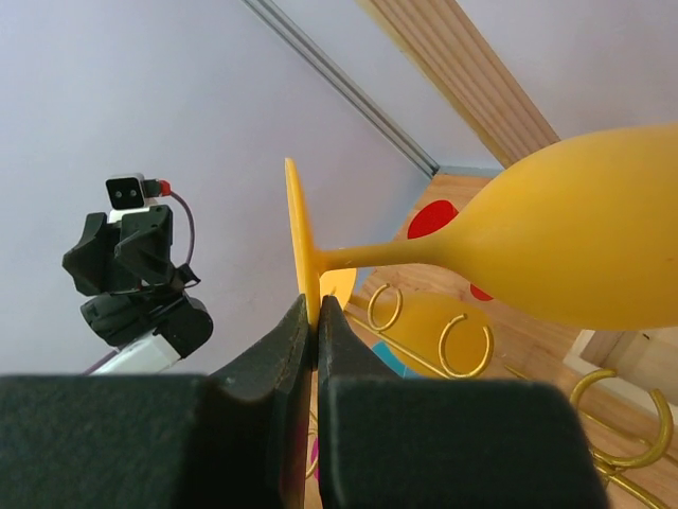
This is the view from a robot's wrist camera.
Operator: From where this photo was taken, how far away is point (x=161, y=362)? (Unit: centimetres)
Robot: 55.5
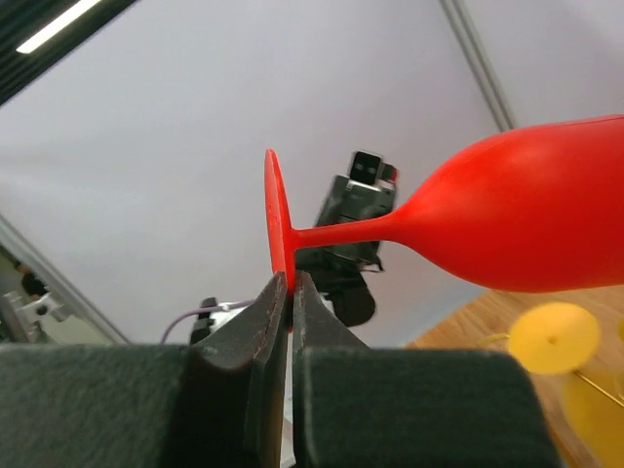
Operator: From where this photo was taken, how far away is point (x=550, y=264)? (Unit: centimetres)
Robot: 13.0
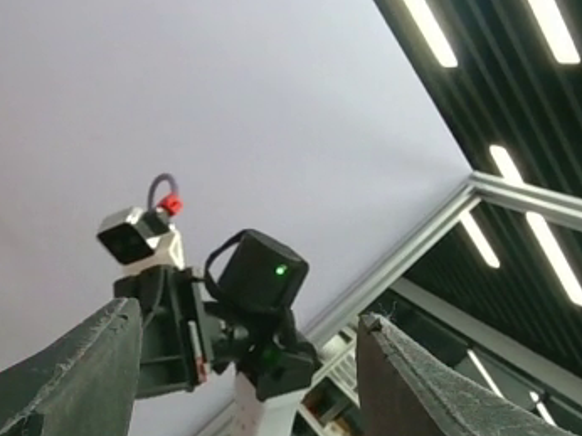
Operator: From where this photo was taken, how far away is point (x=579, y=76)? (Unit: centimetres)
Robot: 257.7
